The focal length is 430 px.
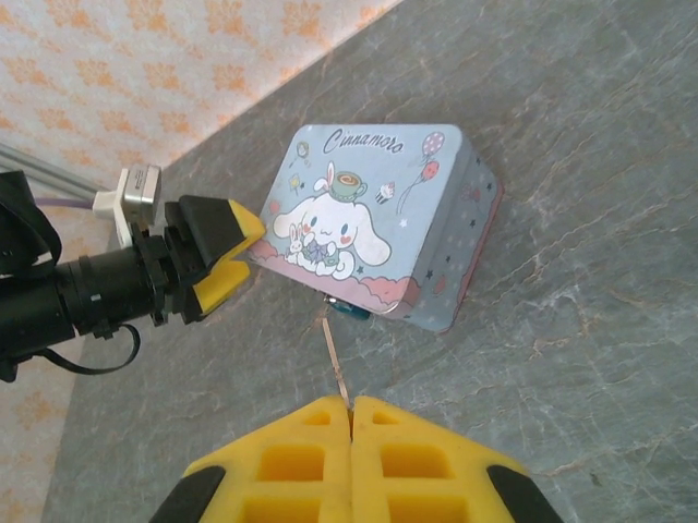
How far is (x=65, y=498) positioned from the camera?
58.6cm

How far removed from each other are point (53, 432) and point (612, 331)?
2.664 feet

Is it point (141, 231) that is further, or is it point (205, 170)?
point (205, 170)

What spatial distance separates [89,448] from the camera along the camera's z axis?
1.935 ft

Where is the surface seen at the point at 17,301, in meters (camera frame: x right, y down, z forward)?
(-0.224, 0.029, 0.282)

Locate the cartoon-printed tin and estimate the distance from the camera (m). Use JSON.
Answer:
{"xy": [371, 218], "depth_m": 0.288}

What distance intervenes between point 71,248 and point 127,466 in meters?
0.466

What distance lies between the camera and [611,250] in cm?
25.9

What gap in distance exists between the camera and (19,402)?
667 mm

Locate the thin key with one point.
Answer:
(329, 341)

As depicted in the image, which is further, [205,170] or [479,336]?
[205,170]

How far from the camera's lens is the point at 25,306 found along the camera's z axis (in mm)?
284

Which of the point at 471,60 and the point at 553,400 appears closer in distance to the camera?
the point at 553,400

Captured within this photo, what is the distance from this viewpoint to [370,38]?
0.486m

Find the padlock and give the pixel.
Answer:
[347,308]

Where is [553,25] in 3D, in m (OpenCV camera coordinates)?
(0.160, -0.186, 0.338)

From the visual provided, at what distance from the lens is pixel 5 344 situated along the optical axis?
11.00 inches

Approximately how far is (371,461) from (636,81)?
0.323 m

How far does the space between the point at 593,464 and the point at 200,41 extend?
610 millimetres

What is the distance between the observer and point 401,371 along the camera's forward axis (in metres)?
0.323
